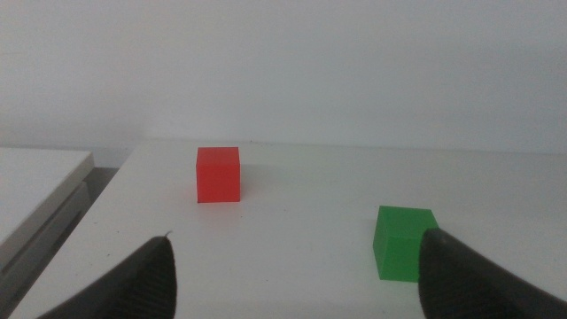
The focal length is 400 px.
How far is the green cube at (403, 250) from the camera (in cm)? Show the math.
True size ≈ 6.9 cm
Endpoints: (401, 280), (407, 208)
Apparent size = √((407 − 401)² + (280 − 208)²) = 72 px
Depth = focal length × true size / apparent size = 400 × 6.9 / 72 = 38.3 cm
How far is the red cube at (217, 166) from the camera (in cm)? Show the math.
True size ≈ 6.8 cm
Endpoints: (217, 147), (217, 201)
Apparent size = 201 − 147 = 54 px
Depth = focal length × true size / apparent size = 400 × 6.8 / 54 = 50.4 cm
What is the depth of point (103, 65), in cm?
60.0
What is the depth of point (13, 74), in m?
0.604
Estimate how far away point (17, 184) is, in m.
0.512
